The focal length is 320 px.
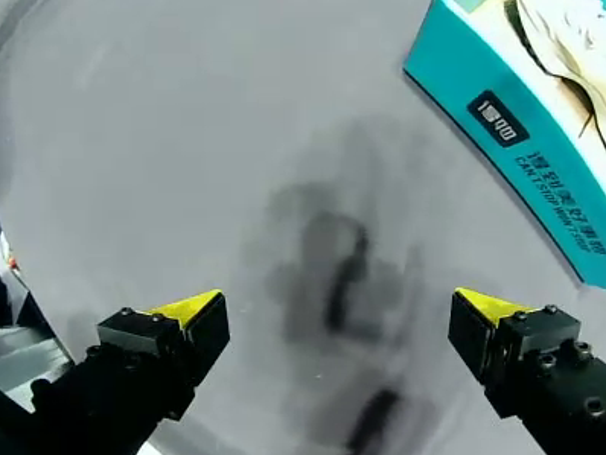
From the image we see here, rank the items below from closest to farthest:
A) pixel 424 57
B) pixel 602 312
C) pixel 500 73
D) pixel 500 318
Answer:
1. pixel 500 318
2. pixel 500 73
3. pixel 424 57
4. pixel 602 312

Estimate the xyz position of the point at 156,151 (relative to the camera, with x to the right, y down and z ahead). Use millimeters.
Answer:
(-179, -85, 352)

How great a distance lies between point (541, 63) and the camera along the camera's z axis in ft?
0.908

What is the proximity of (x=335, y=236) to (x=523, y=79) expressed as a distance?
23.0 centimetres

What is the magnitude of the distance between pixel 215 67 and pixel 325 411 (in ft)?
1.407

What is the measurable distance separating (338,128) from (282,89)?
0.254 feet

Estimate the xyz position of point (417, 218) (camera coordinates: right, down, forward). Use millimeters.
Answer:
(119, -8, 321)

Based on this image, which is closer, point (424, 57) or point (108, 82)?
point (424, 57)

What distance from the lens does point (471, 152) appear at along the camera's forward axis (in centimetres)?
30.8

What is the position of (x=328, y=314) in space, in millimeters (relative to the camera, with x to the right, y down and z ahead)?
(25, 94, 338)

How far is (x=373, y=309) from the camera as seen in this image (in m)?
0.332

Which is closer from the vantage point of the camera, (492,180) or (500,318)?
(500,318)

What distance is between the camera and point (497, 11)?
0.921 ft

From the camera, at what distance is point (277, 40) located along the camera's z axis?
32.7 centimetres

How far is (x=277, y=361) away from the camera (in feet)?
1.142

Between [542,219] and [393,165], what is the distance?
18.8 cm

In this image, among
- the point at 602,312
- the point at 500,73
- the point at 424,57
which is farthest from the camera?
the point at 602,312

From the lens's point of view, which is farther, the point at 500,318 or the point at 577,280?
the point at 577,280

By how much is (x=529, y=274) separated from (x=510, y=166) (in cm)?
13.5

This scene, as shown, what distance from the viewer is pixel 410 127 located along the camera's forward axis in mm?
315

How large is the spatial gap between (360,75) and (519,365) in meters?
0.326

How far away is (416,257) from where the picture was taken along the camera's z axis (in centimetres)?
32.3

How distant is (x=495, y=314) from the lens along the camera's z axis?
8.7 cm
